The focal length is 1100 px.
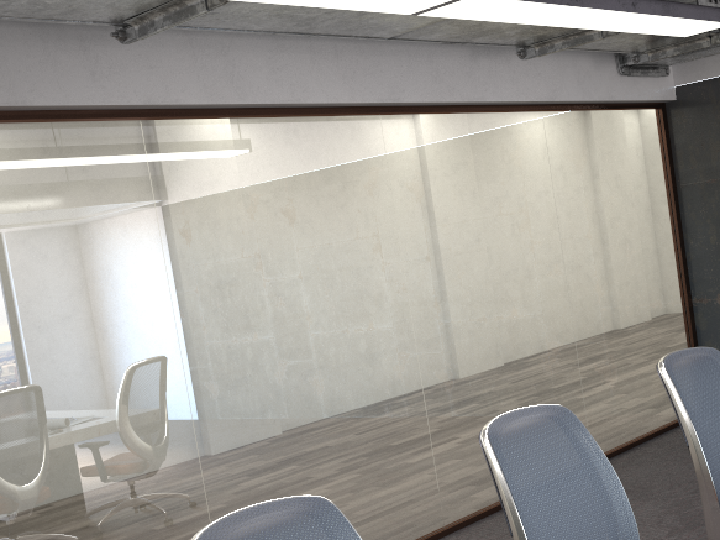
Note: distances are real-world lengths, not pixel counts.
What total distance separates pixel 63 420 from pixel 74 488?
0.29 metres

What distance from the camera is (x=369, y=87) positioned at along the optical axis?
19.4 feet

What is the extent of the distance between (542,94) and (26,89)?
3.55 m

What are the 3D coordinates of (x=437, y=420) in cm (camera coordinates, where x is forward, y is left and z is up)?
(621, -44, -86)

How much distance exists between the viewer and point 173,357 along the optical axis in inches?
198

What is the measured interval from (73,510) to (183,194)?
1498 mm

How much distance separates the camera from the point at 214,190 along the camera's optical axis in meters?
5.28

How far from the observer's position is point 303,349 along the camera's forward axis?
556 centimetres

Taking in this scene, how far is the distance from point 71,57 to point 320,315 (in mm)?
1779

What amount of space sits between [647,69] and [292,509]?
6.31m

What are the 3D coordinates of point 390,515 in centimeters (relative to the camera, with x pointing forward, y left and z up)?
(587, -17, -133)

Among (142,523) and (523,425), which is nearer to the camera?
(523,425)

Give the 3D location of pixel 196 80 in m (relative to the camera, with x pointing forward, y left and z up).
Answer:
(5.12, 0.74, 0.86)

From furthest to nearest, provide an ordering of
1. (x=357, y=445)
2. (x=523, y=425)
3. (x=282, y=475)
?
(x=357, y=445) > (x=282, y=475) > (x=523, y=425)

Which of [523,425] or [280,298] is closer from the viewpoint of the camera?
[523,425]

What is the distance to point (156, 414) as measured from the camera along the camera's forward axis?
492 centimetres

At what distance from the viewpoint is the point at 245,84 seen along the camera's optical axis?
5.32 meters

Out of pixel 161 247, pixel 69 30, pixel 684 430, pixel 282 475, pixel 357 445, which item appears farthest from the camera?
pixel 357 445

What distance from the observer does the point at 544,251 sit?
7.09 m

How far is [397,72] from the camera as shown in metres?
6.07

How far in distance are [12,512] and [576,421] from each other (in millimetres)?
2458

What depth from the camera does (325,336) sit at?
567cm

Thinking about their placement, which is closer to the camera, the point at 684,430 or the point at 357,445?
the point at 684,430
